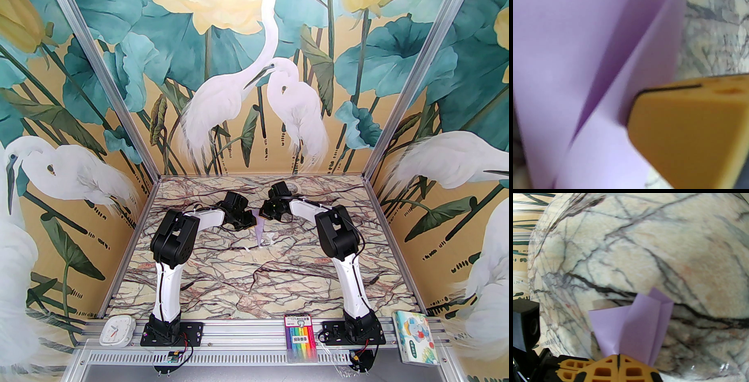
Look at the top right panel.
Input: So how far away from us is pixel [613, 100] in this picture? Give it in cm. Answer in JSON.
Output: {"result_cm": 8.9}
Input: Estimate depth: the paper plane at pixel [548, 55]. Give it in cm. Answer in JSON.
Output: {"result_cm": 6.9}
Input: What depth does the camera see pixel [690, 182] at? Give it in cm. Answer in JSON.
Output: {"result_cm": 7.1}
